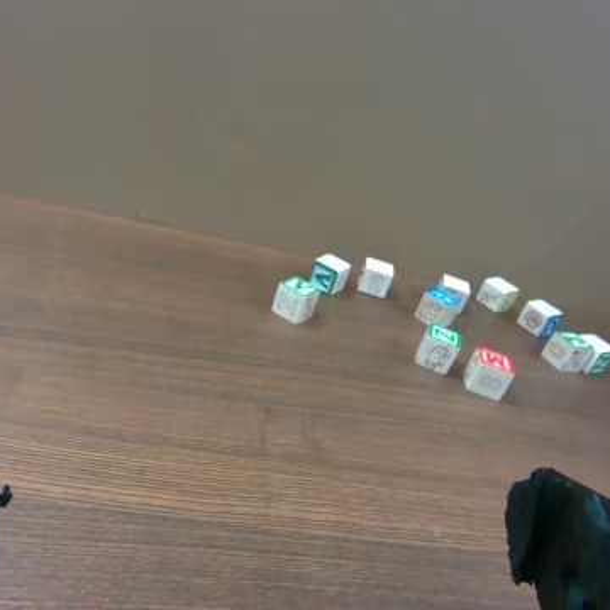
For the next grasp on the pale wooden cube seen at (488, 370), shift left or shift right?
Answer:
right
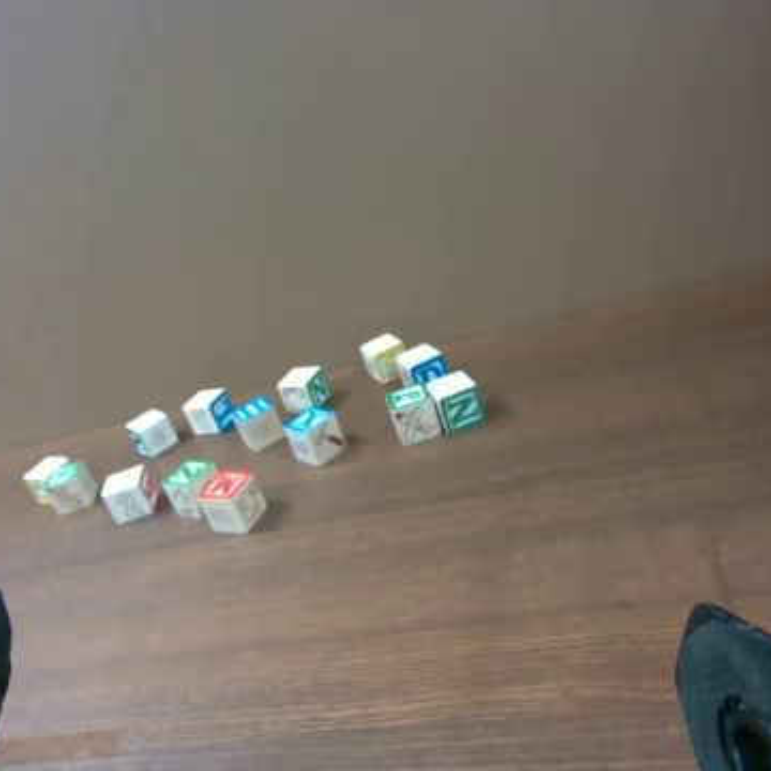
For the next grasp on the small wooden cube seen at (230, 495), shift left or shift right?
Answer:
left
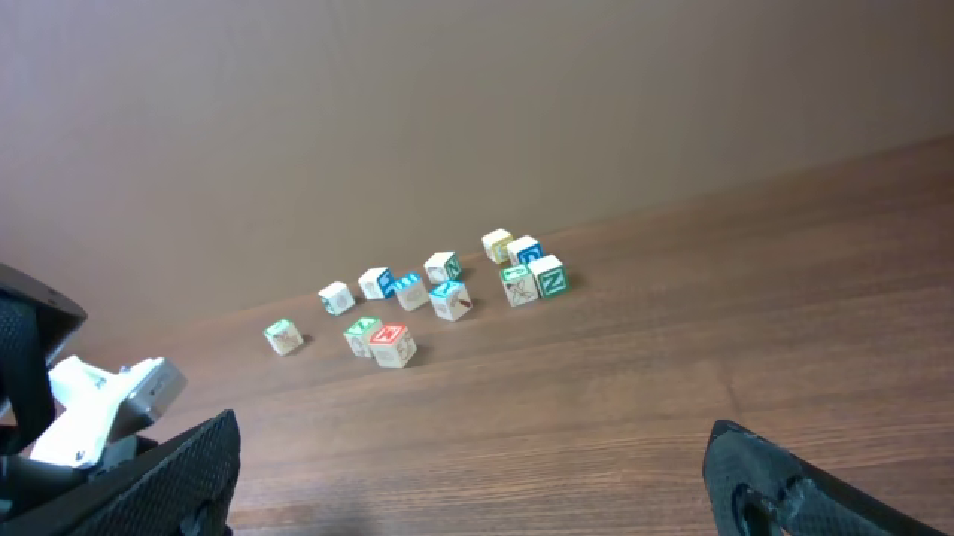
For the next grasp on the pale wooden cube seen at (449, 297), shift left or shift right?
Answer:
left
